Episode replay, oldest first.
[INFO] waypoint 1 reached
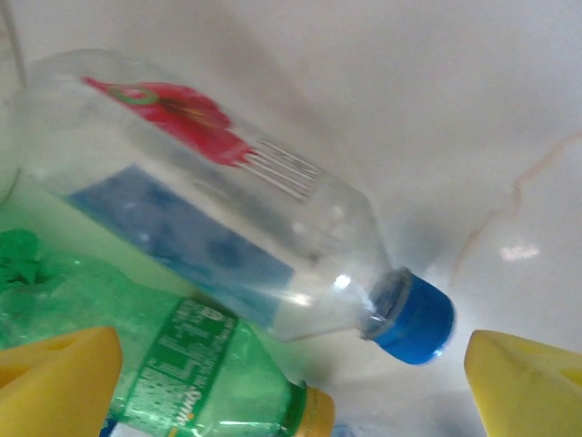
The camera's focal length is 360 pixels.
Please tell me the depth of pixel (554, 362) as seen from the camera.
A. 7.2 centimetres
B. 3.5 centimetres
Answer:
A. 7.2 centimetres
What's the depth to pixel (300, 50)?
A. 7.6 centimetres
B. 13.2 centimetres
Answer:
B. 13.2 centimetres
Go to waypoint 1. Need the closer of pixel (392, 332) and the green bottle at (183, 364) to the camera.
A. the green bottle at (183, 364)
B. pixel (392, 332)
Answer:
B. pixel (392, 332)
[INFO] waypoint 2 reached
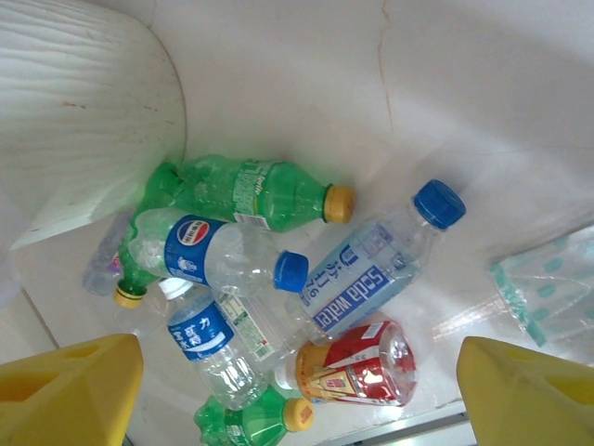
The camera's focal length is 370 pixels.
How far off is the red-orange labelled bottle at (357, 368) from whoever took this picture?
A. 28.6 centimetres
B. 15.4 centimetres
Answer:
A. 28.6 centimetres
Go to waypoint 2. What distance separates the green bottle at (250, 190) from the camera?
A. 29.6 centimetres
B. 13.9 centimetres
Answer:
A. 29.6 centimetres
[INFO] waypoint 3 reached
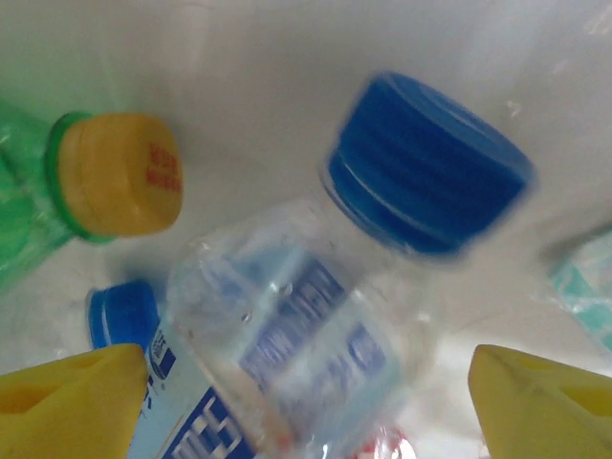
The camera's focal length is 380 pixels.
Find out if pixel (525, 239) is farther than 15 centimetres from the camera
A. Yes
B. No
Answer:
B. No
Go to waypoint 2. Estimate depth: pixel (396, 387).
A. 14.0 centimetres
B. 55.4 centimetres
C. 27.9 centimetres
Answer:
C. 27.9 centimetres
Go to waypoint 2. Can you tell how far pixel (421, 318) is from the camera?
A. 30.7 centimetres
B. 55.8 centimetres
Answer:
A. 30.7 centimetres
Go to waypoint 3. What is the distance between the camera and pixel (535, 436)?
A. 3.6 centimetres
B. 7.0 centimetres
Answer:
B. 7.0 centimetres
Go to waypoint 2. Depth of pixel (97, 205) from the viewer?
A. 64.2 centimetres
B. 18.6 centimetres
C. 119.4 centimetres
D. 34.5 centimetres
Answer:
D. 34.5 centimetres
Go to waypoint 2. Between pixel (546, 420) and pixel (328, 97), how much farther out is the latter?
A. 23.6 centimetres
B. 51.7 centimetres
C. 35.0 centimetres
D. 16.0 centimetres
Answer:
A. 23.6 centimetres
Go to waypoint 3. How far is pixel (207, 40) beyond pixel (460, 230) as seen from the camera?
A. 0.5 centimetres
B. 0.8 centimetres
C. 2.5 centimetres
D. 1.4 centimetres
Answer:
C. 2.5 centimetres
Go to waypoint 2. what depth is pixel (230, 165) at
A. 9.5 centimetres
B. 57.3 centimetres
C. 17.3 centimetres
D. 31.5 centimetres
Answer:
D. 31.5 centimetres
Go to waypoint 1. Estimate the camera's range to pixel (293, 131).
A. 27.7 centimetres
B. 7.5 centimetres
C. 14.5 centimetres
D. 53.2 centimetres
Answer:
C. 14.5 centimetres
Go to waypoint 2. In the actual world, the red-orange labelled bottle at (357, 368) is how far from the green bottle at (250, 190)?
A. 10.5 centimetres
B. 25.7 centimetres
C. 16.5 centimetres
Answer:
C. 16.5 centimetres
